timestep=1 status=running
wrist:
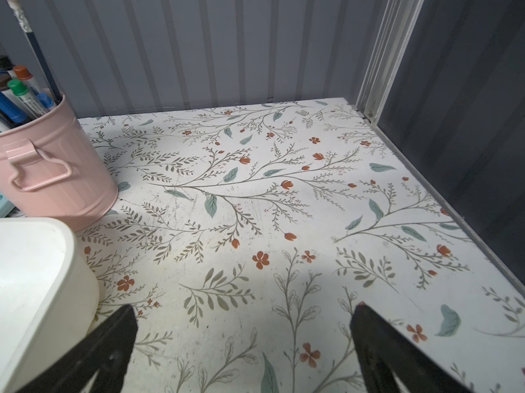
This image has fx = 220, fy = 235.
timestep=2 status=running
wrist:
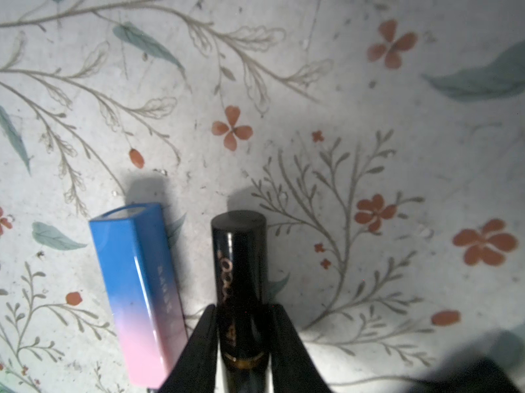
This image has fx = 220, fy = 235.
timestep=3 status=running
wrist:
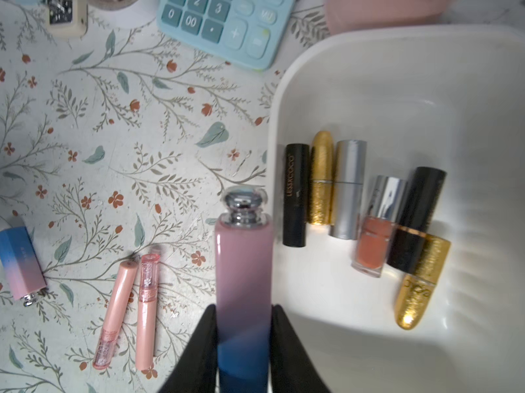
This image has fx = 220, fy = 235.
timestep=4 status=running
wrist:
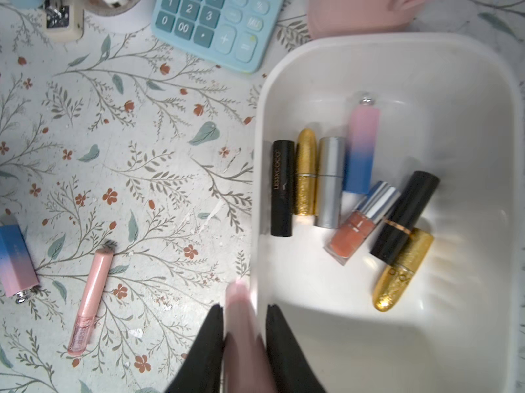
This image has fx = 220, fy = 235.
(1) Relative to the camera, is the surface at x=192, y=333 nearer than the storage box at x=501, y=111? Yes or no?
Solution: No.
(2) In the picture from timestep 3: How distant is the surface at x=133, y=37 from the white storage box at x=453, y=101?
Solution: About 291 millimeters, straight-line.
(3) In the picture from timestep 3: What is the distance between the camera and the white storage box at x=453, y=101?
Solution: It's roughly 180 millimeters from the lens.
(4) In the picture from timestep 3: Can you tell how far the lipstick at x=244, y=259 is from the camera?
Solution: 74 millimeters.
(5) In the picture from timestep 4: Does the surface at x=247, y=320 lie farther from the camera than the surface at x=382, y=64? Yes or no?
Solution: No.
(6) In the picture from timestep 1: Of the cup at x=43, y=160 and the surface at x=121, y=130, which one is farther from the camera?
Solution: That would be the surface at x=121, y=130.
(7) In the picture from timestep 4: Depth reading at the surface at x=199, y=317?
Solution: It's roughly 226 millimeters from the lens.
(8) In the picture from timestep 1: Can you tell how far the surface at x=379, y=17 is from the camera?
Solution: Roughly 374 millimeters from the viewpoint.
